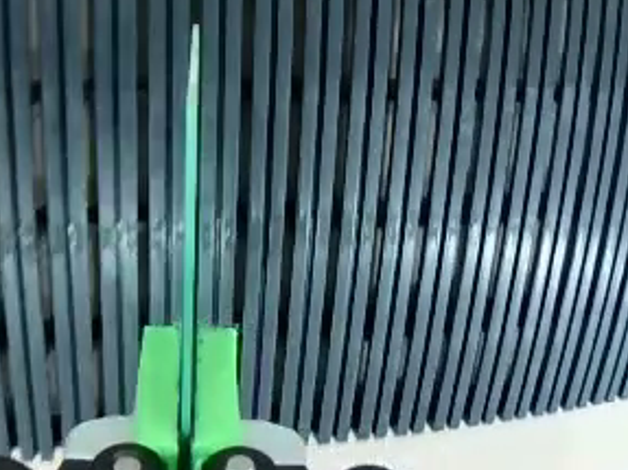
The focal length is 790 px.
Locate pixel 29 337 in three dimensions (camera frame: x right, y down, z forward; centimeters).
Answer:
(-9.4, 3.6, 24.7)

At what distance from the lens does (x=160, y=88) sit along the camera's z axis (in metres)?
0.225

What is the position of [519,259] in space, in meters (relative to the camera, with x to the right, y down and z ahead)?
(0.077, 0.010, 0.288)

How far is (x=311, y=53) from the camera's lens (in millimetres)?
235

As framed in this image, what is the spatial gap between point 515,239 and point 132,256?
5.39 inches

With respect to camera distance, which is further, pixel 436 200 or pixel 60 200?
pixel 436 200

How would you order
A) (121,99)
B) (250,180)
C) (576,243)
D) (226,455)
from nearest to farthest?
(226,455)
(121,99)
(250,180)
(576,243)

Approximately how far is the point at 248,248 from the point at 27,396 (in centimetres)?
9.3

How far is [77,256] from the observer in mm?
240

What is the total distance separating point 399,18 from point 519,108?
0.186 ft

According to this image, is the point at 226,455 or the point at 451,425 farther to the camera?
the point at 451,425

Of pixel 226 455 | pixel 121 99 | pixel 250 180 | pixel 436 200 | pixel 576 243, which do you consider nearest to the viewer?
pixel 226 455

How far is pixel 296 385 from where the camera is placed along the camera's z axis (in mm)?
281

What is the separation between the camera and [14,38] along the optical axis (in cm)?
20.7

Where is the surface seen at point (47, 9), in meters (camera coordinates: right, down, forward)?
(-0.075, -0.064, 0.207)

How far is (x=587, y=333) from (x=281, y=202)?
0.486ft

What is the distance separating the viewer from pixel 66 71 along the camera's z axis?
0.216m

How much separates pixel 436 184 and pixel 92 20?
12.5 cm

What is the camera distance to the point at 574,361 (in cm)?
32.0

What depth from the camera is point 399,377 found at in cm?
29.7

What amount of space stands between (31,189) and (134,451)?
14.1 centimetres

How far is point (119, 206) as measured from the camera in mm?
238

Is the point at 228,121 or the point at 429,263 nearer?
the point at 228,121
